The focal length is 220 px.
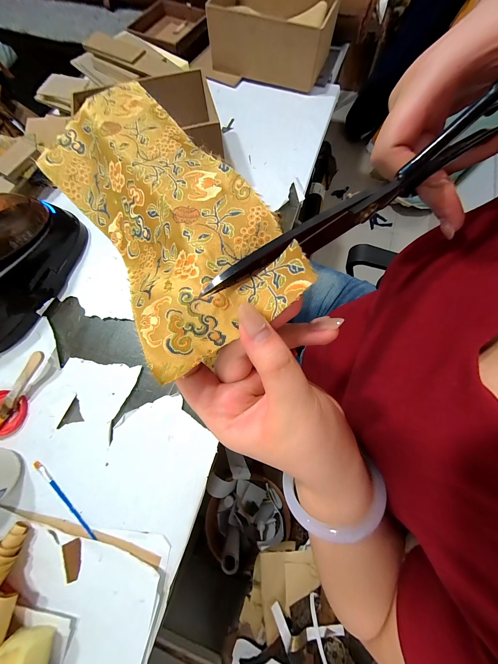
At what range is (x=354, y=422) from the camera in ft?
0.68

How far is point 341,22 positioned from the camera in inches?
21.39

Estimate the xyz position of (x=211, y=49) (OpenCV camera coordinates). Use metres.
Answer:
(-0.098, -0.731, 0.575)

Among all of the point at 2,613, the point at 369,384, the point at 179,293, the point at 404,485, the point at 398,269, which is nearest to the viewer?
the point at 179,293

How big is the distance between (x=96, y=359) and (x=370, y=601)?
460 millimetres

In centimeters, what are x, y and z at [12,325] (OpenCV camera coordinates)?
(-41.8, -1.2, 39.4)

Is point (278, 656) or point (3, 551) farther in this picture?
point (278, 656)

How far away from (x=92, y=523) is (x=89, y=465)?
0.07 meters

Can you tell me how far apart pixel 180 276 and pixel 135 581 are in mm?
401

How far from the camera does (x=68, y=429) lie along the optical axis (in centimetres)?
35.0

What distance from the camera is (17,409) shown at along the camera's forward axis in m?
0.35

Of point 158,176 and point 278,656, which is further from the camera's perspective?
point 278,656

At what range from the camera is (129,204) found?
153 mm

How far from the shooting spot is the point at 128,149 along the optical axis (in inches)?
5.82

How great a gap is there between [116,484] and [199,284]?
36.3 cm

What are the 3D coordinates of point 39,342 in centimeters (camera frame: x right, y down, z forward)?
(-36.5, 1.8, 38.8)

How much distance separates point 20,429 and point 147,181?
441mm

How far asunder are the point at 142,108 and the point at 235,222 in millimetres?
121

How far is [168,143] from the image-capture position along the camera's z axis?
0.15 meters

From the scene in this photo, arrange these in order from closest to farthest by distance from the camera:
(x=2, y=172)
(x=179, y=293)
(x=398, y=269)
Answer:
(x=179, y=293) → (x=398, y=269) → (x=2, y=172)

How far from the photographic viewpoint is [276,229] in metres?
0.13

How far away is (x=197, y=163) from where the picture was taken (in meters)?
0.14

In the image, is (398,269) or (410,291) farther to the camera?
(398,269)
